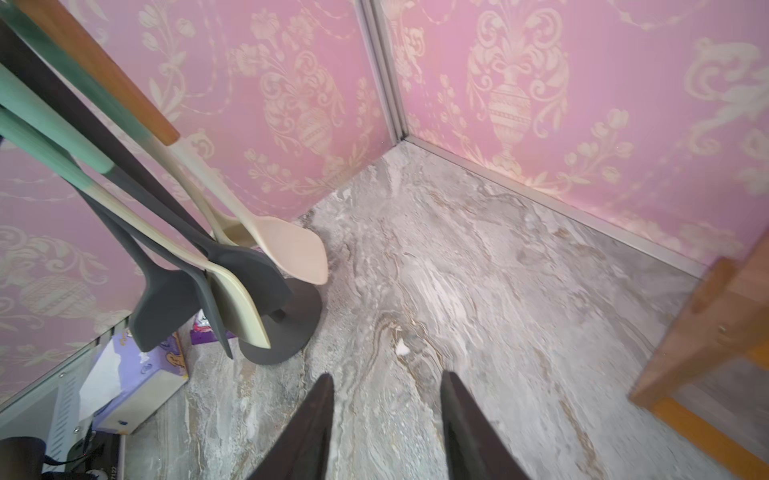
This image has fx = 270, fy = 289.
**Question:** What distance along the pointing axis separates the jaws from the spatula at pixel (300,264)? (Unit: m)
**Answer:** 0.233 m

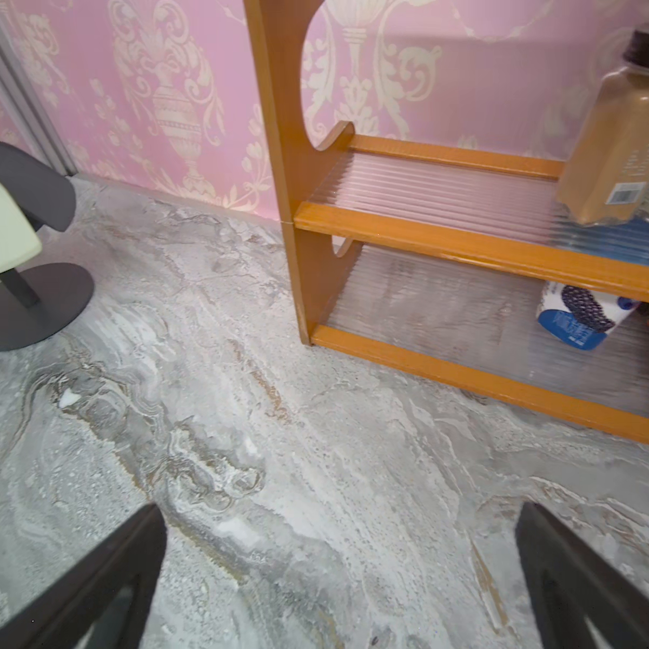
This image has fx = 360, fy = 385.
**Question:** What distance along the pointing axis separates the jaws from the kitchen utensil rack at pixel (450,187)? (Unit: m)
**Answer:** 0.259 m

